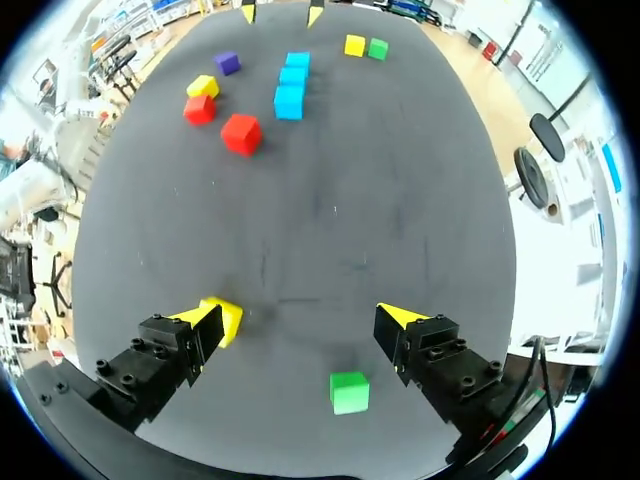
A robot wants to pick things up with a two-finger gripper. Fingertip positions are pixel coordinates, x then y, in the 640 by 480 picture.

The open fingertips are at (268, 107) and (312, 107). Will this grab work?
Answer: Yes

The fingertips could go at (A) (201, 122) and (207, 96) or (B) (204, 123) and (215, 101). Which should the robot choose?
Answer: B

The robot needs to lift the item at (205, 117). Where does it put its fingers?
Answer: [[185, 119], [221, 107]]

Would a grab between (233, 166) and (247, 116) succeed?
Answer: Yes

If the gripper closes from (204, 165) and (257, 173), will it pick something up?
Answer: No

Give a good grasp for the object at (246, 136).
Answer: [[215, 143], [266, 151]]

